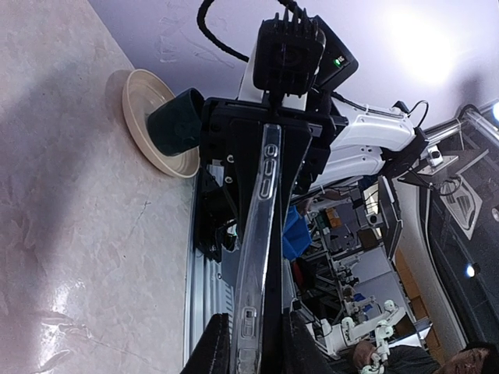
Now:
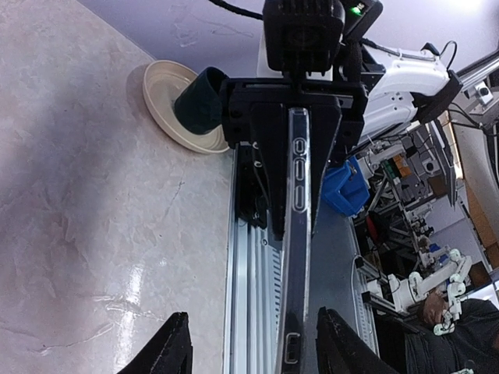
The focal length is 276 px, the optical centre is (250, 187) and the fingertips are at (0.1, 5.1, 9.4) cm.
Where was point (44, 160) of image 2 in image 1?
[12, 144]
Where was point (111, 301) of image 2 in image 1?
[72, 325]
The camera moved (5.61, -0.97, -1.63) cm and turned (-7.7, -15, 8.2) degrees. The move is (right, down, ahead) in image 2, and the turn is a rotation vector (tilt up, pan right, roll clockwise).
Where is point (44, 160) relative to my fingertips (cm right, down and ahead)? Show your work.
Same point in image 1: (12, 144)
Lens distortion: too large to triangulate
Estimated depth ≈ 22.9 cm
Right of the camera ≈ -21.2 cm
Down from the camera ≈ -2.7 cm
Offset = (right, down, depth) − fingertips = (-21.2, -2.7, 22.9) − (0.1, 5.1, 9.4) = (-21.3, -7.8, 13.5) cm
Between the fingers? no
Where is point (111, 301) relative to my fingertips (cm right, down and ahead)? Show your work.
Same point in image 1: (72, 325)
Lens distortion: too large to triangulate
Estimated depth ≈ 22.4 cm
Right of the camera ≈ -13.1 cm
Down from the camera ≈ 10.8 cm
Offset = (right, down, depth) − fingertips = (-13.1, 10.8, 22.4) − (0.1, 5.1, 9.4) = (-13.2, 5.7, 13.0) cm
Between the fingers? no
